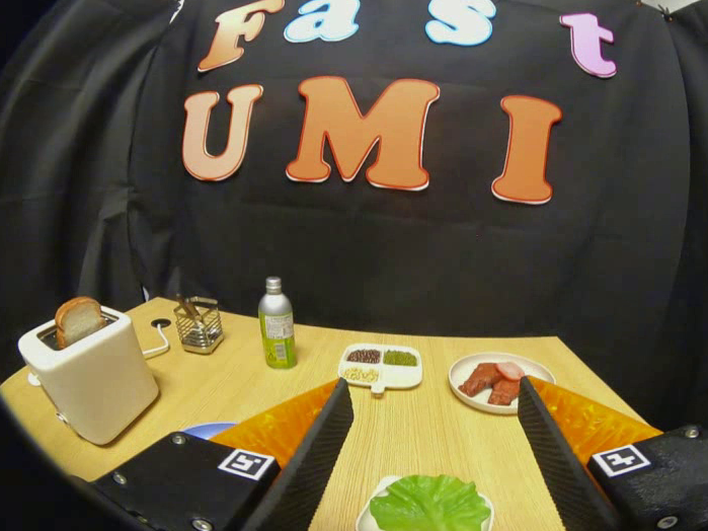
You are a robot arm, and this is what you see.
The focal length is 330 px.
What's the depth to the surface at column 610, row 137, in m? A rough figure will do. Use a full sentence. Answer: Relative to the camera, the surface at column 610, row 137 sits at a depth of 0.60 m.
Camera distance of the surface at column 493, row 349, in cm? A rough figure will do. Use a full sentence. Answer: The surface at column 493, row 349 sits 69 cm from the camera.
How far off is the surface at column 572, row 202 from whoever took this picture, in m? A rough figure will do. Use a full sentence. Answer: In this image, the depth of the surface at column 572, row 202 is roughly 0.67 m.
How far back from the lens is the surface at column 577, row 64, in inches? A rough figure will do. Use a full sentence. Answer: The surface at column 577, row 64 is at a depth of 22 in.
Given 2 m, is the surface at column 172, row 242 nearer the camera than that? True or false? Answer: true
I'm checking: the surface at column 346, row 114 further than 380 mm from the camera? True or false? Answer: true
